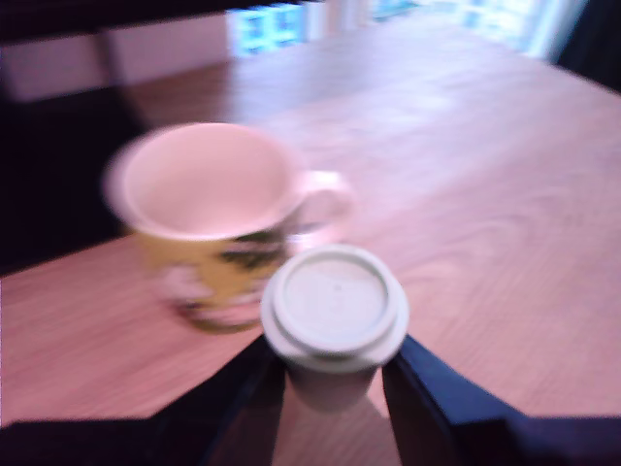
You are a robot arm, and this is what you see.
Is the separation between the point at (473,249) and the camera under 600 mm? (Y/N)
Y.

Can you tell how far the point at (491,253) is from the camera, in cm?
29 cm.

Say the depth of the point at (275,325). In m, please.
0.09 m.

